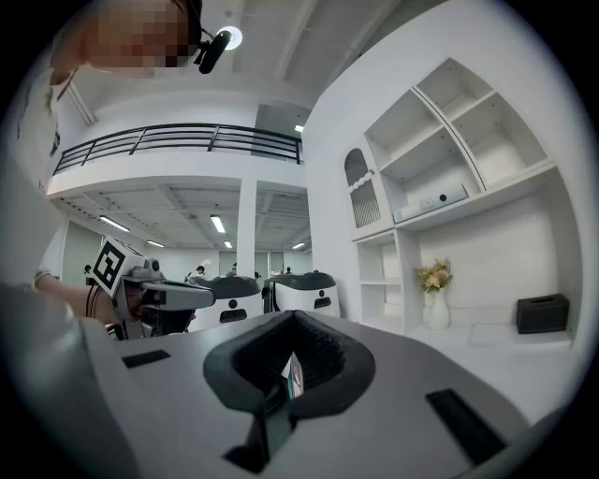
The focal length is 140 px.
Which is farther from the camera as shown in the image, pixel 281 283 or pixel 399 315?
pixel 281 283

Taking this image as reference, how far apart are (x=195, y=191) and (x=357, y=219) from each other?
2.72 meters

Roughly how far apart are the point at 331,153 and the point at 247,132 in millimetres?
1885

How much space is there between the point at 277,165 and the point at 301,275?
1.75 meters

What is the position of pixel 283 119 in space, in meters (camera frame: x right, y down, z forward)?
(-0.448, -3.883, 3.674)

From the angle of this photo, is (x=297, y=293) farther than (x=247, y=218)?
No

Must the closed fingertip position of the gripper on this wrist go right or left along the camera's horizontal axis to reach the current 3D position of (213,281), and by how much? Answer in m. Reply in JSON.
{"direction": "left", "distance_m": 0.480}

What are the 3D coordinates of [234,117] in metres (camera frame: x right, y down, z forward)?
(-1.481, -2.924, 2.543)

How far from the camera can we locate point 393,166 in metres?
0.60

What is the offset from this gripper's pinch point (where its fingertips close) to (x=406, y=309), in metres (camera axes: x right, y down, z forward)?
(0.501, 0.256, 0.402)

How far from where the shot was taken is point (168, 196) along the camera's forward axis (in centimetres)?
198.5

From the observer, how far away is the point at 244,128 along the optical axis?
6.979 feet

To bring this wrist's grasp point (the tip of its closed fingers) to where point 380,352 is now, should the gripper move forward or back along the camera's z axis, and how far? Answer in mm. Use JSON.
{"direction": "back", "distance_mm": 57}

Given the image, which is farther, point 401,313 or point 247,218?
point 247,218

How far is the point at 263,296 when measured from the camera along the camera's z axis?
1286mm

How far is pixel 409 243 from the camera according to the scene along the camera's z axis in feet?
2.00

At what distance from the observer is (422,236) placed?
2.093 feet

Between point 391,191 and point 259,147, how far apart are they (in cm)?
248.9

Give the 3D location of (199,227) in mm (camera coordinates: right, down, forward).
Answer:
(-2873, -391, 3689)

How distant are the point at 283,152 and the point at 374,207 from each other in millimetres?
2460

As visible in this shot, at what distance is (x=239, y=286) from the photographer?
0.81 metres

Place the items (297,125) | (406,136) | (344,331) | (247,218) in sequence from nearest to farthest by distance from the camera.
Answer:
1. (344,331)
2. (406,136)
3. (247,218)
4. (297,125)

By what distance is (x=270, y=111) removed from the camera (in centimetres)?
335.1

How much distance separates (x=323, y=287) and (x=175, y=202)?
10.057 feet

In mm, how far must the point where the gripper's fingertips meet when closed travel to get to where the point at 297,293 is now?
960

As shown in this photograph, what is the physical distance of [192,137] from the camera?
68.80 inches

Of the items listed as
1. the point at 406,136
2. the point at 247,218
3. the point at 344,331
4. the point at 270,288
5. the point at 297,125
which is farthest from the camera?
the point at 297,125
